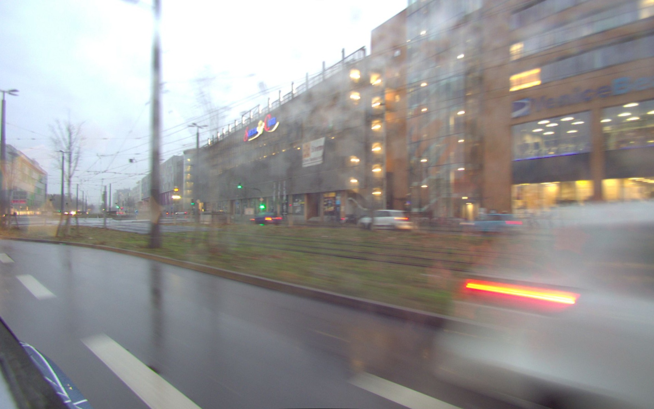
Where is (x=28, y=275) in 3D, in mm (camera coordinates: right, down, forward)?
(-6828, 1638, 7912)

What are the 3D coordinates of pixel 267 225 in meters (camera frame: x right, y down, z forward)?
(-5.41, 2.18, 34.12)

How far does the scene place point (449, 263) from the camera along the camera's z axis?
10.2 m

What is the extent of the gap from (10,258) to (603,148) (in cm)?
3948

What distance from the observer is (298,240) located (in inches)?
759

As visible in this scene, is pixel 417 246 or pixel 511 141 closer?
pixel 417 246

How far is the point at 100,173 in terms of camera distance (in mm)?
36300

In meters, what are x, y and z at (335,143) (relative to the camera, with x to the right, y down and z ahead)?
(2.08, -8.68, 50.97)

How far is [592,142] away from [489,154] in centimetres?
913

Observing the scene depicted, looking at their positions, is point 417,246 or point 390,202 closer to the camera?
point 417,246

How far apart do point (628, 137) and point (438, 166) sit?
1607 cm

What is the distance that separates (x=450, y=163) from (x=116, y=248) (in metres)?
35.4

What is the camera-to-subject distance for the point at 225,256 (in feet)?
32.4

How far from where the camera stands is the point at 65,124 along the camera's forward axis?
1750cm

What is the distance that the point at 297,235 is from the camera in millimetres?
22290

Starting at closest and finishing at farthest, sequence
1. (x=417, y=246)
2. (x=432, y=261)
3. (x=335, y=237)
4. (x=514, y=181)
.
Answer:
(x=432, y=261) < (x=417, y=246) < (x=335, y=237) < (x=514, y=181)

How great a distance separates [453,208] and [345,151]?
677 inches

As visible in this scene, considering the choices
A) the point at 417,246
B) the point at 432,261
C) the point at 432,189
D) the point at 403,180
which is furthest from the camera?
the point at 403,180

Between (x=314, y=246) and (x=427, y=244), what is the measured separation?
535cm

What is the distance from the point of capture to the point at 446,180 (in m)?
39.7

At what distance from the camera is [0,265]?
31.4 feet

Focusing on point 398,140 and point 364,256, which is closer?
point 364,256

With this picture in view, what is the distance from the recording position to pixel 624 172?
93.0 feet
